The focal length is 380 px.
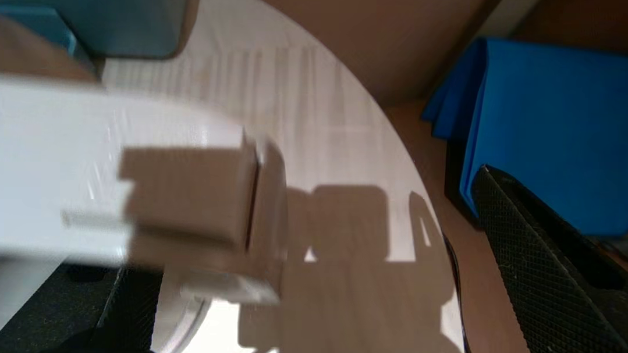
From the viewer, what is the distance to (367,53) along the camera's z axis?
0.554 m

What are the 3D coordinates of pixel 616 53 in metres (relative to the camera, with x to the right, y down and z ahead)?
(0.390, -0.159, 0.496)

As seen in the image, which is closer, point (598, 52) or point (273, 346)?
point (273, 346)

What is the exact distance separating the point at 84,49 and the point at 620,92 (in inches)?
23.26

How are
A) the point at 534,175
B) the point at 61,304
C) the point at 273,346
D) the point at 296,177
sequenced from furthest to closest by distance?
the point at 534,175, the point at 296,177, the point at 273,346, the point at 61,304

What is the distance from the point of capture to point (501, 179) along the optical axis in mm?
104

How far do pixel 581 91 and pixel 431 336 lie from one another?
417 millimetres

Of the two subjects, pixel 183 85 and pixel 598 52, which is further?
pixel 598 52

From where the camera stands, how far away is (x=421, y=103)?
67.6 centimetres

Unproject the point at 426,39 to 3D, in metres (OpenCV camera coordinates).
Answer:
(0.159, -0.195, 0.541)

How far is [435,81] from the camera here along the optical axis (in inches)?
25.74

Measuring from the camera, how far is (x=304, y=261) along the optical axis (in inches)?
8.79

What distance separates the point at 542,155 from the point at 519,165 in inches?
1.30

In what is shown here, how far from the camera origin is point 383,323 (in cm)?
21.2

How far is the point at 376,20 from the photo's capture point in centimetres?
49.0

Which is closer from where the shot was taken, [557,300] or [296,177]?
[557,300]

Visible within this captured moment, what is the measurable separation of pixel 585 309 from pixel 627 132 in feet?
1.826

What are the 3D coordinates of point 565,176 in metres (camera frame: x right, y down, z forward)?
(0.322, 0.000, 0.486)

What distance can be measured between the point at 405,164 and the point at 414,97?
0.481m

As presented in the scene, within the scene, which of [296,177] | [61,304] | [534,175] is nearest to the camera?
[61,304]

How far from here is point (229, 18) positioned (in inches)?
11.39

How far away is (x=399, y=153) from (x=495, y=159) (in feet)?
0.846

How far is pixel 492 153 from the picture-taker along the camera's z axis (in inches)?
17.80
